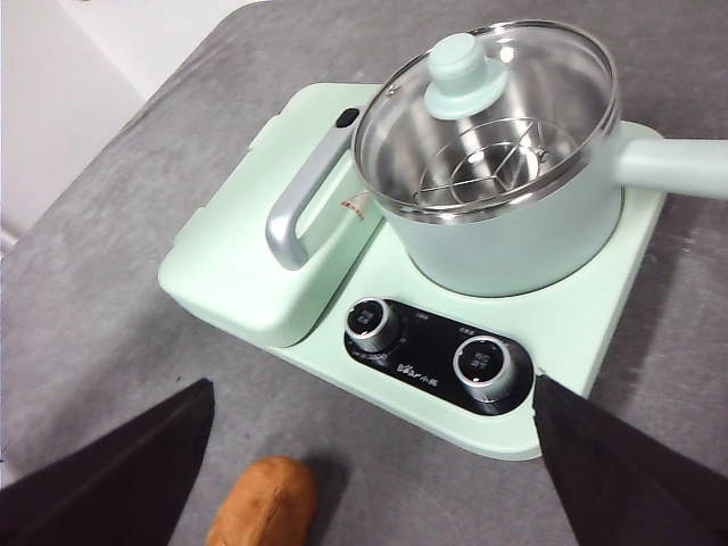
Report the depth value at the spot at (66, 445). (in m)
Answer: About 0.502 metres from the camera.
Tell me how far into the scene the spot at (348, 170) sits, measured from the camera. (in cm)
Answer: Approximately 40.3 centimetres.
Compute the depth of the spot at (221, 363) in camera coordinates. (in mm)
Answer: 479 millimetres, roughly.
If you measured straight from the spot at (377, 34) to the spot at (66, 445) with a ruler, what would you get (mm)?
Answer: About 623 millimetres, straight-line.
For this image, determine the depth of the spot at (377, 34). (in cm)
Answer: Roughly 71.6 centimetres from the viewpoint.
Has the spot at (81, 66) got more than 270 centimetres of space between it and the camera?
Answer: no
